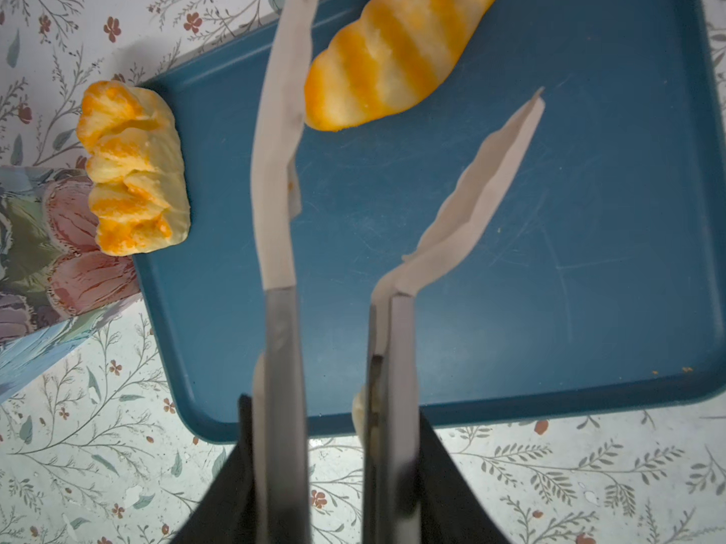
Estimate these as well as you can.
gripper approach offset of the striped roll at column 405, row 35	14.1 cm.
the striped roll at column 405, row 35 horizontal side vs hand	Right.
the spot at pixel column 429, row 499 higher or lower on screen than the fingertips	Lower.
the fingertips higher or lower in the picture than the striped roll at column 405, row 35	Lower.
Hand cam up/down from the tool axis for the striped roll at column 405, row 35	Up.
